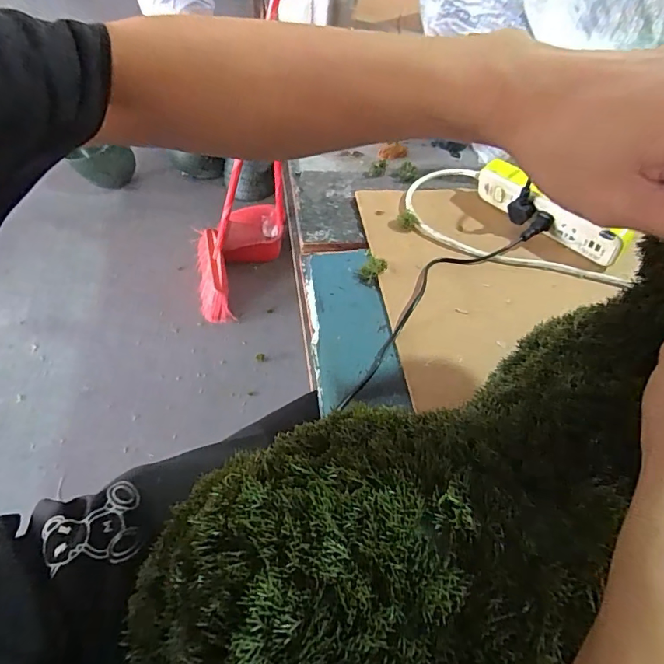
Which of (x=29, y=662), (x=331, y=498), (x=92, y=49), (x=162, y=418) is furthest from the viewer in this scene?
(x=162, y=418)

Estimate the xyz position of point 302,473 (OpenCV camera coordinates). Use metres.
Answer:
(-0.015, 0.073, 0.239)

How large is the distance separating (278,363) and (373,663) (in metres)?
1.234

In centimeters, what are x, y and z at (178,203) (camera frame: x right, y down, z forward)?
(-60.8, -51.0, 183.8)

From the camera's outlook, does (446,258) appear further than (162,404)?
No

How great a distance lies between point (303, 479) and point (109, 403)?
1209 millimetres

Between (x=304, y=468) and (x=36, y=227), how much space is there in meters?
1.878

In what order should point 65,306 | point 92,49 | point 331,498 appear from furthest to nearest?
point 65,306, point 92,49, point 331,498

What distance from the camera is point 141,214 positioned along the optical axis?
180.6cm

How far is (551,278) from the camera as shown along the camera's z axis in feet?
1.851

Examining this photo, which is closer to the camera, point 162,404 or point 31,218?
point 162,404

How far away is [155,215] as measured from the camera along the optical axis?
1.799 m

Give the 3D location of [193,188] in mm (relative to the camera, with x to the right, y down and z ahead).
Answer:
(-574, -594, 1920)

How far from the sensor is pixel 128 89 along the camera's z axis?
26.9 cm

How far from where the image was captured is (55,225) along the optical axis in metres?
1.750

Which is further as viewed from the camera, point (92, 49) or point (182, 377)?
point (182, 377)

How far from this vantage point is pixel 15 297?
1.539 metres

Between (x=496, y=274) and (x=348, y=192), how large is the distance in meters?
0.245

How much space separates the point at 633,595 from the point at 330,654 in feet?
0.361

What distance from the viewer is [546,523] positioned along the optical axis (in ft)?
0.657

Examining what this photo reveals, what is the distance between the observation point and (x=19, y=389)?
1.286 m

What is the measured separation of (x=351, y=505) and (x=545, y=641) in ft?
0.297

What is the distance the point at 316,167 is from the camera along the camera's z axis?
71.0 cm
